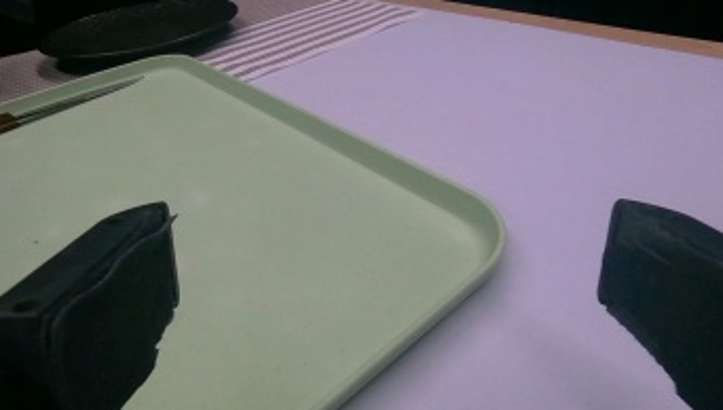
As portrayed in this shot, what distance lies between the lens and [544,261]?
7.62 inches

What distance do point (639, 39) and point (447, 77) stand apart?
0.222 m

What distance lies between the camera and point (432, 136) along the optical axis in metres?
0.284

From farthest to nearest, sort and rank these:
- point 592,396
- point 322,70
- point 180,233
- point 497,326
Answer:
point 322,70
point 180,233
point 497,326
point 592,396

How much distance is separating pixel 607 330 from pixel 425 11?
428mm

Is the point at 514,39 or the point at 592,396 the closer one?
the point at 592,396

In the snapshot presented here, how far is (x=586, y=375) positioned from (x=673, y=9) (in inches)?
66.07

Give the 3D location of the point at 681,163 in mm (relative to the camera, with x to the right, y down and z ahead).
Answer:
(165, -21, 239)

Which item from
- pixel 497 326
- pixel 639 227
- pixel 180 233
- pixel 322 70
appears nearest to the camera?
pixel 639 227

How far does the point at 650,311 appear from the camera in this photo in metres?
0.081

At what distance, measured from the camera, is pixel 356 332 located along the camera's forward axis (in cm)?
16.7

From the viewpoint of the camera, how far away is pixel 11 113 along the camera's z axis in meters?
0.353

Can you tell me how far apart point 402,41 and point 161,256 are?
39.8 cm

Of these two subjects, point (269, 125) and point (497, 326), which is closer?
point (497, 326)

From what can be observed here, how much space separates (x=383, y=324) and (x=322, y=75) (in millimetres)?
264

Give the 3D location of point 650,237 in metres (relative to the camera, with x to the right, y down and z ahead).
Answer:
(0.049, 0.006, 0.080)

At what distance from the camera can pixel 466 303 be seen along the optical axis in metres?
0.178

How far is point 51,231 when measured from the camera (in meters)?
0.230

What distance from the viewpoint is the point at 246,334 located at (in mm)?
169

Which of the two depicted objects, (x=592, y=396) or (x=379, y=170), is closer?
(x=592, y=396)

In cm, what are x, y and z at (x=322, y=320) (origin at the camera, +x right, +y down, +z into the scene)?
(-1.5, 4.3, 17.2)

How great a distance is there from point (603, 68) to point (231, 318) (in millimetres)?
320

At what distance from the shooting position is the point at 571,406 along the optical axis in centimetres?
14.3
